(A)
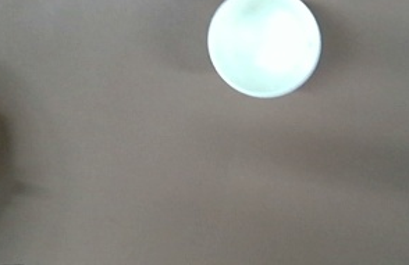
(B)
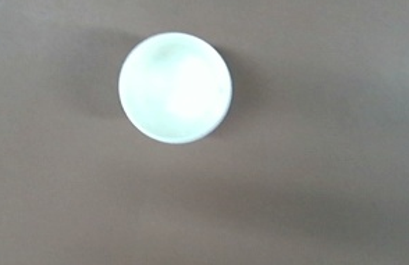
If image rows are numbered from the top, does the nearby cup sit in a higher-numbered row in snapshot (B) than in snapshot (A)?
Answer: yes
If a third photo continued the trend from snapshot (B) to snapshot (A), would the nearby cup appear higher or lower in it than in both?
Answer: higher
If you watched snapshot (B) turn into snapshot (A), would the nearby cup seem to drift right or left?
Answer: right
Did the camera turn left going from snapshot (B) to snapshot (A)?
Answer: yes
